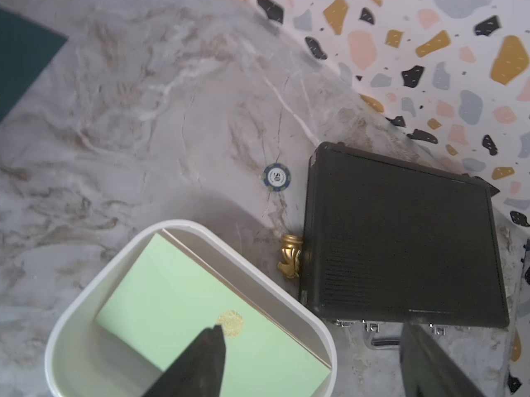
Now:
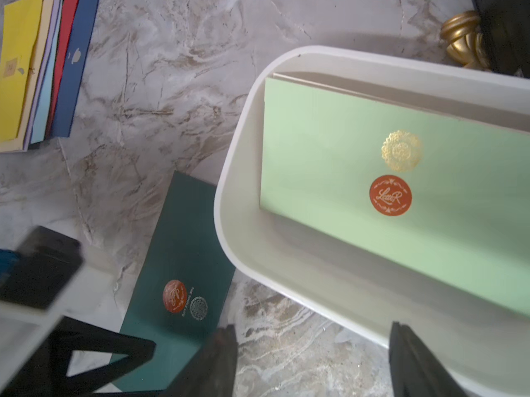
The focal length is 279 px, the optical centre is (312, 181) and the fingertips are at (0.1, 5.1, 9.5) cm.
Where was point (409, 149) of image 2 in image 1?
[235, 324]
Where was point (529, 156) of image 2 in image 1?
[292, 354]
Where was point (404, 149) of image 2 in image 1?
[232, 323]
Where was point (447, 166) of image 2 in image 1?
[252, 343]
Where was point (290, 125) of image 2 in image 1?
[158, 271]
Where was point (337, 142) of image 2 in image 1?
[188, 298]
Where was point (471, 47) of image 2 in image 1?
[293, 256]
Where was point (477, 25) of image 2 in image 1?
[300, 245]
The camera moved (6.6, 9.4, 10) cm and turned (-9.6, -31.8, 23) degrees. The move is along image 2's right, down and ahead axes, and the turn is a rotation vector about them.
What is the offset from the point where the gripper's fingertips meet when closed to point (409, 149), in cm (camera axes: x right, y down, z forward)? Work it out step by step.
Match in image 1: (235, 324)
Lens distortion: small, but non-square pixels can throw off triangulation
Estimated depth ≈ 18.5 cm
Right of the camera = (x − centre x) × depth ÷ focal length = (409 − 312) × 18.5 ÷ 279 = 6.4 cm
Down from the camera = (y − centre y) × depth ÷ focal length = (149 − 181) × 18.5 ÷ 279 = -2.1 cm
From the fingertips = (right, down, depth) − fingertips = (6.4, -2.1, 18.5) − (0.1, 5.1, 9.5) = (6.3, -7.2, 9.0) cm
If I closed now, would that point be between the fingertips? no
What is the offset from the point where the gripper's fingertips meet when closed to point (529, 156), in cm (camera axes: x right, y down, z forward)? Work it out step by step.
Match in image 1: (292, 354)
Lens distortion: small, but non-square pixels can throw off triangulation
Estimated depth ≈ 15.5 cm
Right of the camera = (x − centre x) × depth ÷ focal length = (529 − 312) × 15.5 ÷ 279 = 12.1 cm
Down from the camera = (y − centre y) × depth ÷ focal length = (156 − 181) × 15.5 ÷ 279 = -1.4 cm
From the fingertips = (right, down, depth) − fingertips = (12.1, -1.4, 15.5) − (0.1, 5.1, 9.5) = (12.0, -6.5, 6.0) cm
If I closed now, would that point be between the fingertips? no
